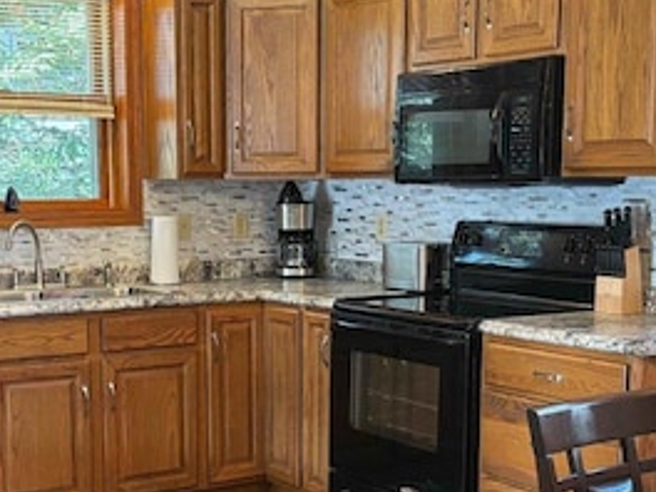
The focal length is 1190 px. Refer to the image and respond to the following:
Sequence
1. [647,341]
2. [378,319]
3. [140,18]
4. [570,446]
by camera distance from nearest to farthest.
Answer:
[570,446], [647,341], [378,319], [140,18]

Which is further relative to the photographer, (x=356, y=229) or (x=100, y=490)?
(x=356, y=229)

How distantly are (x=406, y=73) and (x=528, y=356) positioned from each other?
133 cm

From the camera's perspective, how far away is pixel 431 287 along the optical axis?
4.68m

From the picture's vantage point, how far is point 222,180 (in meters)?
5.11

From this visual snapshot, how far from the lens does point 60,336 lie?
4241 millimetres

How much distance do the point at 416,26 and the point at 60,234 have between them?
166 centimetres

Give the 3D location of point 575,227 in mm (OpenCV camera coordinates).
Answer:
(846, -58, 4179)

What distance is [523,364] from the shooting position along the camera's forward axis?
11.7 feet

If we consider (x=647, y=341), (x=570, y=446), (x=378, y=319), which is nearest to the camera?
(x=570, y=446)

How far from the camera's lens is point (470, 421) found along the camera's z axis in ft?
12.3

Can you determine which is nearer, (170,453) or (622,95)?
(622,95)

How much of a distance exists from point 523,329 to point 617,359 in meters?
0.34

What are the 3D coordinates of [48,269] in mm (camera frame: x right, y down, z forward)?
(-1149, 96, 4840)

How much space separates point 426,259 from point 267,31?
1128mm

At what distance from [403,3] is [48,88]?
152cm

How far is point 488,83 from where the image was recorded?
408 cm

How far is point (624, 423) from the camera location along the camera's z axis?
85.1 inches

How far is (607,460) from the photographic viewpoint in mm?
3455

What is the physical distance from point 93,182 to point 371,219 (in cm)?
120

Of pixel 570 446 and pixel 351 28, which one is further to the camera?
pixel 351 28

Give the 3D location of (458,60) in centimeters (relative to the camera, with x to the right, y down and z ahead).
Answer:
(45, -63, 423)

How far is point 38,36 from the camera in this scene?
491 cm
